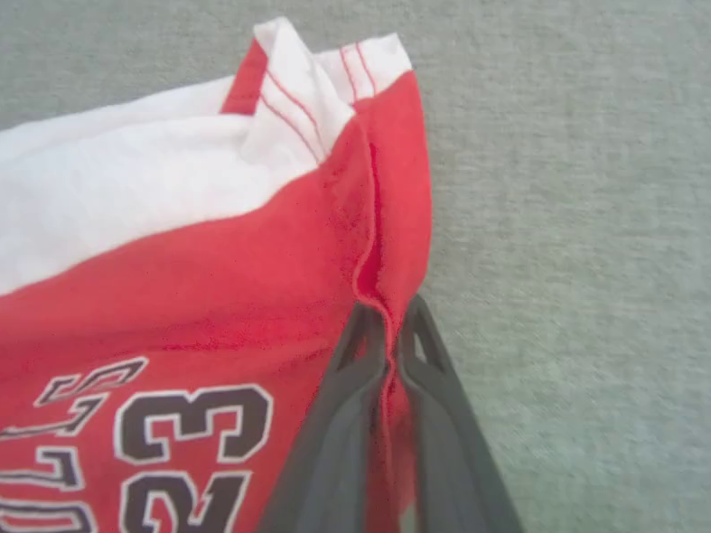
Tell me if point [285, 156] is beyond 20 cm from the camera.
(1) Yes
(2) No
2
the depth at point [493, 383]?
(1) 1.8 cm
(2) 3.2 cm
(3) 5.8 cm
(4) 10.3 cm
4
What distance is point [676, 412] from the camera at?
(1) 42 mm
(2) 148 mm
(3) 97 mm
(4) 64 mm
3
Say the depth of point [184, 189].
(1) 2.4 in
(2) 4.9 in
2
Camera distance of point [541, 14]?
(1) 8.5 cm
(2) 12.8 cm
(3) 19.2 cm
2
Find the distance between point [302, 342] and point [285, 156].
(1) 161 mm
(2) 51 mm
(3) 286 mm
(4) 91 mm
2
